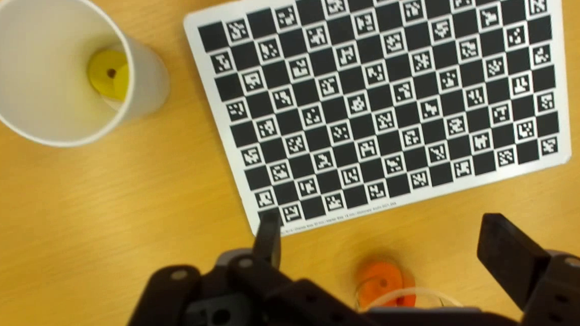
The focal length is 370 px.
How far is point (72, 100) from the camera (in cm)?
27.2
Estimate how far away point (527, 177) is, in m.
0.348
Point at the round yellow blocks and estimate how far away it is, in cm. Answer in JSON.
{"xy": [101, 76], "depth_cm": 29.7}
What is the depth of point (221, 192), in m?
0.342
